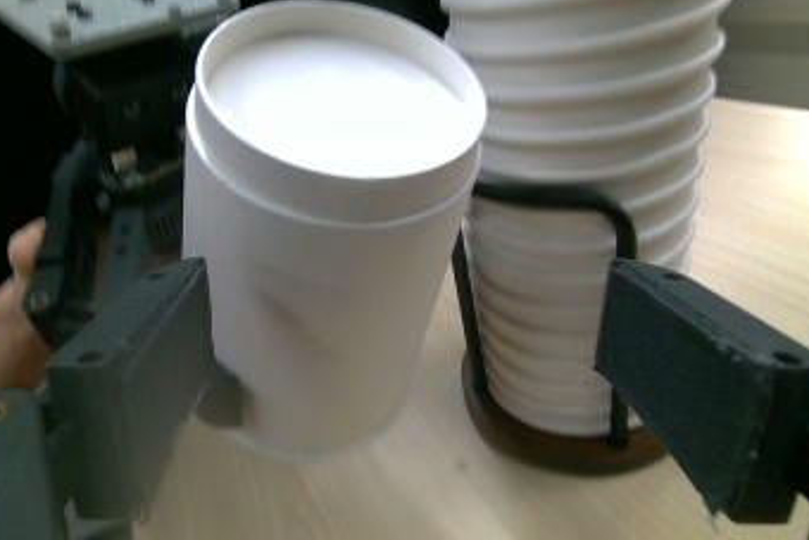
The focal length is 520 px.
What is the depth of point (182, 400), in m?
0.077
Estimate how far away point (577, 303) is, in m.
0.184
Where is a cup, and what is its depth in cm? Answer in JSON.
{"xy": [331, 229], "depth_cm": 10.1}
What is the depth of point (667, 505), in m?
0.204
